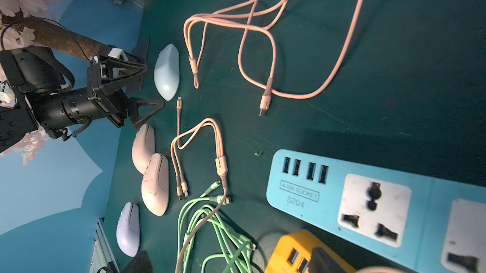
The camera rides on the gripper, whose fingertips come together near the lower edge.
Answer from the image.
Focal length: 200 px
For the TCP to aim directly at the blue power strip @ (372, 205), the required in-plane correction is 9 cm to the right and 0 cm up.
Depth-wise, along the approach, the blue power strip @ (372, 205) lies in front of the fingers by 4 cm.
